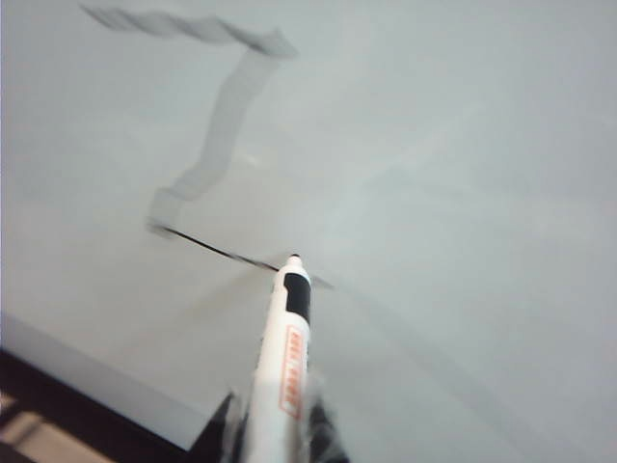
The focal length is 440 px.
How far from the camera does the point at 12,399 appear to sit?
1.415 ft

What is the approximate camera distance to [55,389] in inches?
17.27
